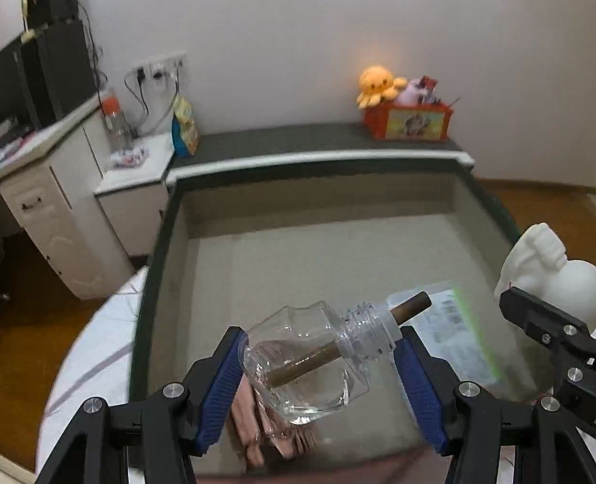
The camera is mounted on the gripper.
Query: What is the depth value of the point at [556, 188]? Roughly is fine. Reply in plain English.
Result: Estimated at 1.52 m.
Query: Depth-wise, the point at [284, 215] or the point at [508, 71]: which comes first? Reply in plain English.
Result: The nearer one is the point at [284, 215].
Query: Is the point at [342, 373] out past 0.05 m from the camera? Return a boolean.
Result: true
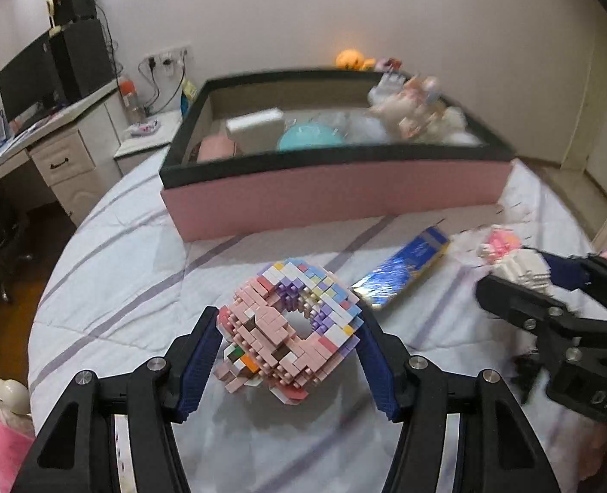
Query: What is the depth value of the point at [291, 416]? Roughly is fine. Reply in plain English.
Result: Estimated at 0.10 m.
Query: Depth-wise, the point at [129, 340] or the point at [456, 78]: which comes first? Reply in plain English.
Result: The nearer one is the point at [129, 340].
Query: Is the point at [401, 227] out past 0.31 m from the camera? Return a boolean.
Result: false
